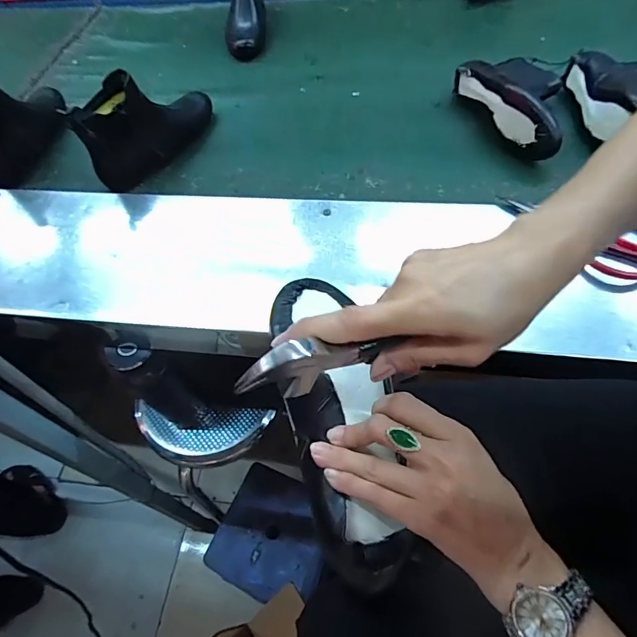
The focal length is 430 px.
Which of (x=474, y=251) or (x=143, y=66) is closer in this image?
(x=474, y=251)

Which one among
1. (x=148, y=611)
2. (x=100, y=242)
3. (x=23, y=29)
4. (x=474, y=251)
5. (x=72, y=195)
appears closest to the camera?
(x=474, y=251)

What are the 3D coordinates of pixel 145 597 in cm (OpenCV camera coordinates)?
(-42.5, 68.7, 106.5)

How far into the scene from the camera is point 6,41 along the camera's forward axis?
1.205m

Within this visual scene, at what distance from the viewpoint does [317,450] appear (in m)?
0.303

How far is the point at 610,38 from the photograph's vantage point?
3.311 feet

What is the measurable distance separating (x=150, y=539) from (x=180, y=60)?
46.28 inches

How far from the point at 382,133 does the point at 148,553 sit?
45.23 inches

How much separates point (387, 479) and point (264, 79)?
0.854 meters

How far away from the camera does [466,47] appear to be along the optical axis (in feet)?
2.774

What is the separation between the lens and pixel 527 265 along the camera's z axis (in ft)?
0.778

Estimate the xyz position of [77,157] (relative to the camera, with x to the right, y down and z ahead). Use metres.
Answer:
(-0.451, -0.300, 0.808)

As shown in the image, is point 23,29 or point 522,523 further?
point 23,29

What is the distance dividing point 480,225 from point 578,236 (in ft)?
1.142

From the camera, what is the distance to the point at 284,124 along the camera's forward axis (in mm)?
768

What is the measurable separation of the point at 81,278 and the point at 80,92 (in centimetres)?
55.9

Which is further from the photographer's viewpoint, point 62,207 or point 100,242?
point 62,207

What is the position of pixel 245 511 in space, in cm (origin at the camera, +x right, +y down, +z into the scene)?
(-15.0, 39.6, 88.7)

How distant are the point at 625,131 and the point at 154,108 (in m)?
0.662

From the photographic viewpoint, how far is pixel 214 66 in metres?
0.934

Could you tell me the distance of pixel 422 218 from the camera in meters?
0.590

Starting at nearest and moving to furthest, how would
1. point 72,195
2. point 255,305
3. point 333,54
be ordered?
1. point 255,305
2. point 72,195
3. point 333,54

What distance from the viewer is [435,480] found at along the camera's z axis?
0.821 ft
